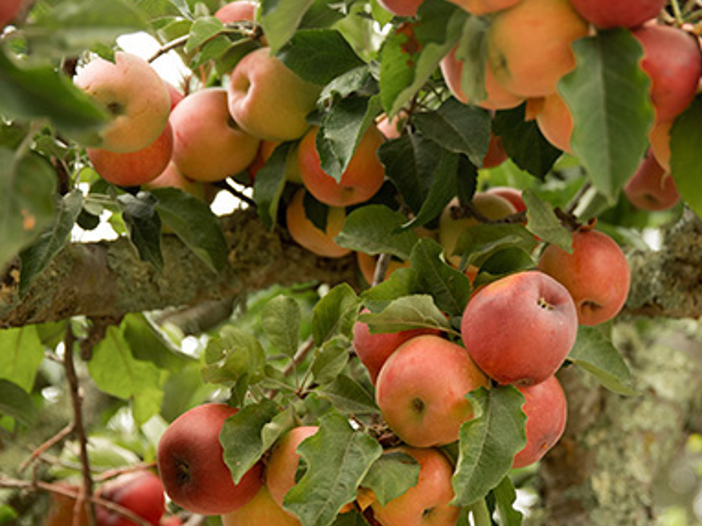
Guess how far the spot at pixel (438, 501) is from the lens. (Unit: inches) Use a full sentence.
=> Measured from the camera, the spot at pixel (438, 501) is 40.9 inches away.
Guess how far the green leaf at (609, 107) is from the lens. (Unit: inches) Use a full sentence.
=> Measured from the camera, the green leaf at (609, 107) is 35.2 inches away.
Guess how far the spot at pixel (693, 125) is from the lens. (Unit: inches) Use a full sentence.
=> Measured from the camera, the spot at pixel (693, 125) is 37.6 inches away.
Guess how far the spot at pixel (669, 34) is from the lens. (Unit: inches) Use a full sentence.
=> Measured from the camera, the spot at pixel (669, 34) is 36.8 inches away.
Guess how far the spot at pixel (429, 352) is from the lens. (Unit: inches) Use a full sentence.
=> Measured from the camera, the spot at pixel (429, 352) is 40.2 inches away.
